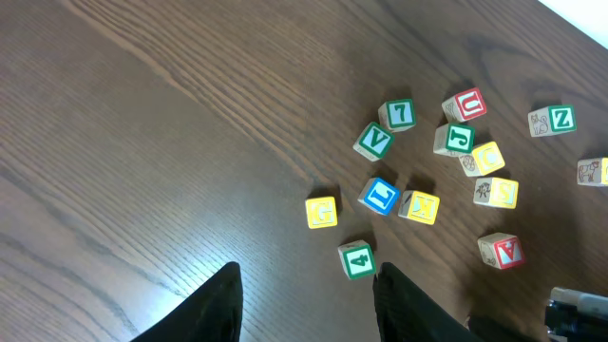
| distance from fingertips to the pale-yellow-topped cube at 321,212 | 226 millimetres |
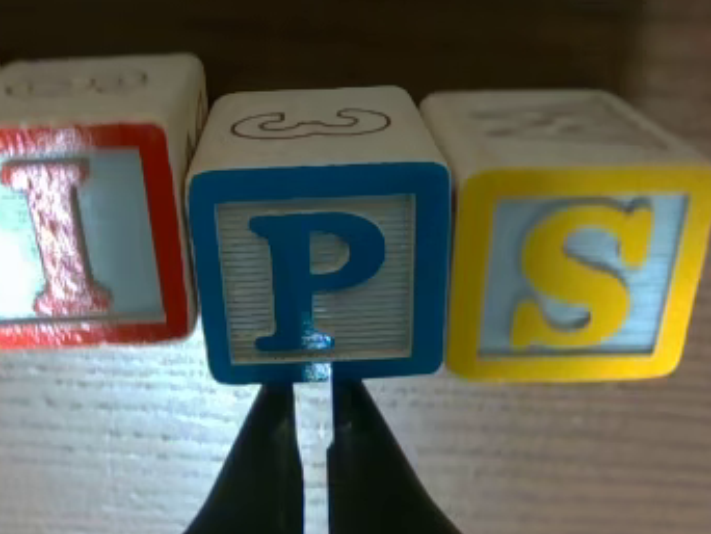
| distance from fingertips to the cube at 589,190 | 51 millimetres |
